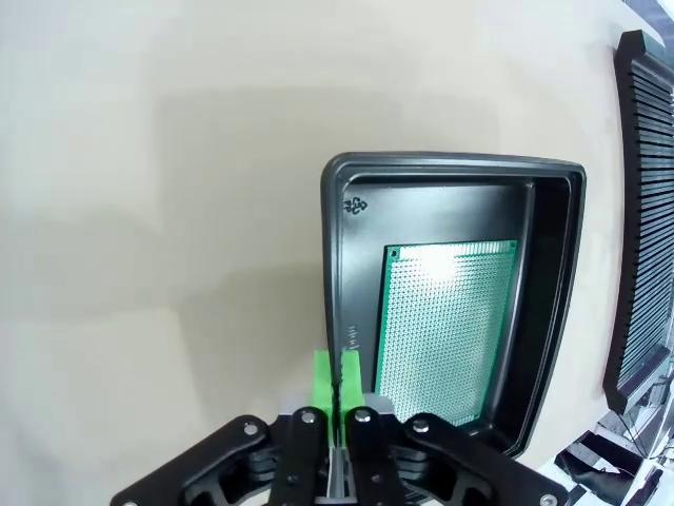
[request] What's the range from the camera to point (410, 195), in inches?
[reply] The camera is 5.8 in from point (410, 195).
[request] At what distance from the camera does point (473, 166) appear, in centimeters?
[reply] That's 12.9 cm.
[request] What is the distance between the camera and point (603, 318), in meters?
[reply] 0.368 m or so.
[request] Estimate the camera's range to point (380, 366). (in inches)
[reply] Roughly 6.7 in.
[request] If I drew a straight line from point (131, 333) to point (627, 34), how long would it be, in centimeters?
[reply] Close to 53.3 cm.
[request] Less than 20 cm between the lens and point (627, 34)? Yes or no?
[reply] no
